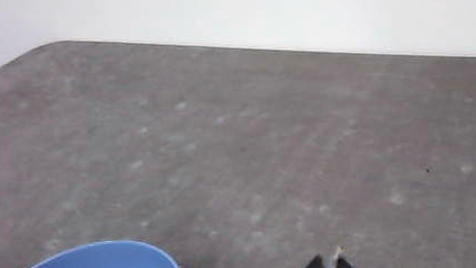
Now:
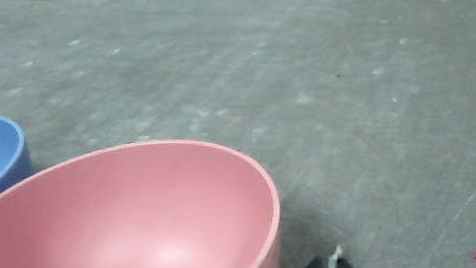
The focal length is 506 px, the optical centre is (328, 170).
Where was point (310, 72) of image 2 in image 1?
[401, 164]
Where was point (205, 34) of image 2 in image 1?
[298, 104]
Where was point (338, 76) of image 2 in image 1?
[428, 170]
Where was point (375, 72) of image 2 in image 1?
[464, 169]
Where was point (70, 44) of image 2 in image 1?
[177, 107]
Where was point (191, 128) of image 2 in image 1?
[298, 227]
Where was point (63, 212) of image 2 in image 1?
out of view
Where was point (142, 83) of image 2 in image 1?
[248, 165]
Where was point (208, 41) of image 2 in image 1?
[302, 113]
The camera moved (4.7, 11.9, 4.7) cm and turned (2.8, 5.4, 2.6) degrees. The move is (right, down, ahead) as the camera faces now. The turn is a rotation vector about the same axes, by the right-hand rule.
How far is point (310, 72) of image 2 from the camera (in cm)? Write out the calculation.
Same point in image 1: (401, 164)
Lens distortion: small
Without the rotation = (401, 164) rotated by (-2.8, -5.4, -2.6) degrees = (353, 186)
Disparity in y = 186 - 72 = 114 px
Pixels from centre = 186 - 170 = 16 px
Depth = (focal length * move down - pixels from centre * move ahead) / disparity = (506 * 11.9 - 16 * 4.7) / 114 = (6021.4 - 75.2) / 114 = 5946.2 / 114 = 52.2 cm
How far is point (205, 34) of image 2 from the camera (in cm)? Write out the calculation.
Same point in image 1: (298, 104)
Lens distortion: small
Without the rotation = (298, 104) rotated by (-2.8, -5.4, -2.6) degrees = (248, 131)
Disparity in y = 131 - 34 = 97 px
Pixels from centre = 131 - 170 = -39 px
Depth = (focal length * move down - pixels from centre * move ahead) / disparity = (506 * 11.9 - (-39) * 4.7) / 97 = (6021.4 - (-183.3)) / 97 = 6204.7 / 97 = 64.0 cm
